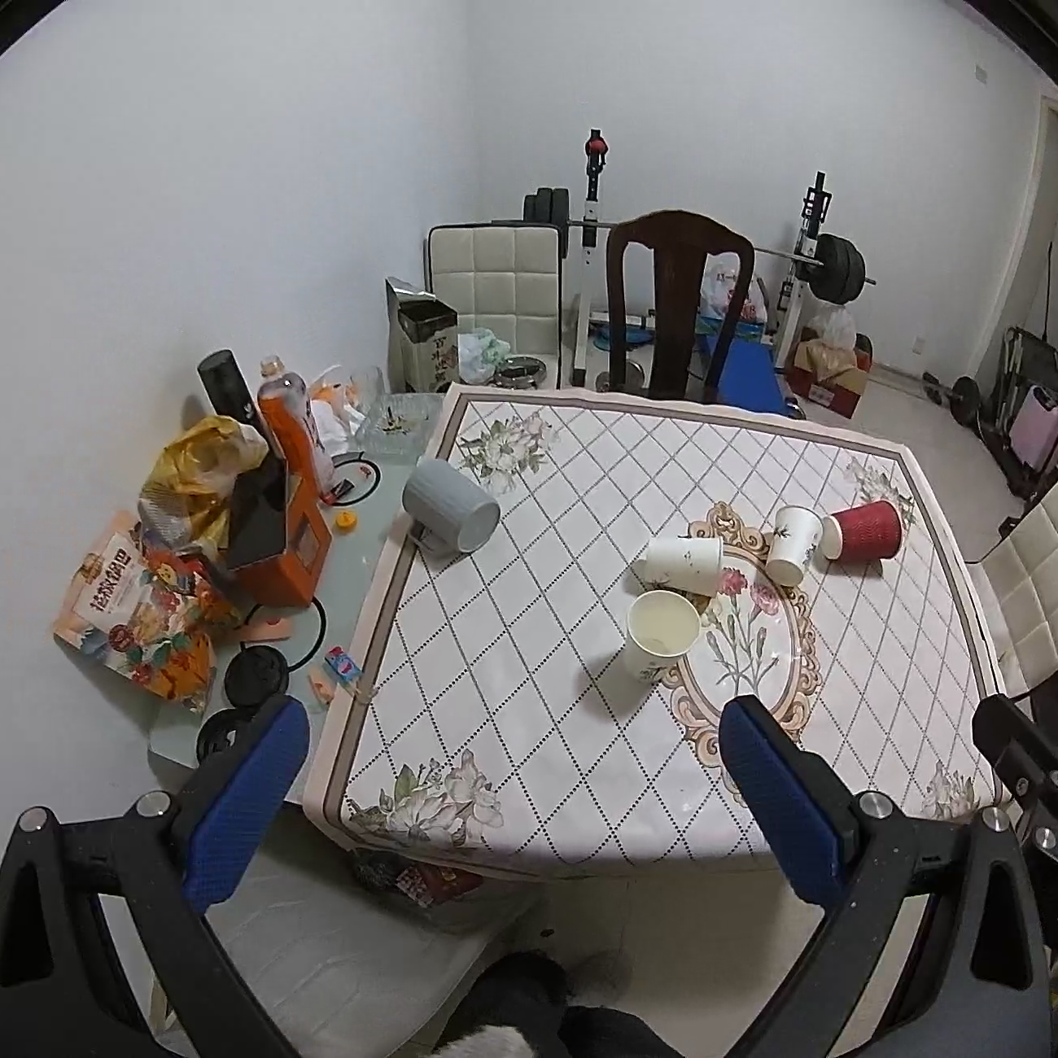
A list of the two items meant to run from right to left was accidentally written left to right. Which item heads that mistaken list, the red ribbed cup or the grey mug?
the grey mug
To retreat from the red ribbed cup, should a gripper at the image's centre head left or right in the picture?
left
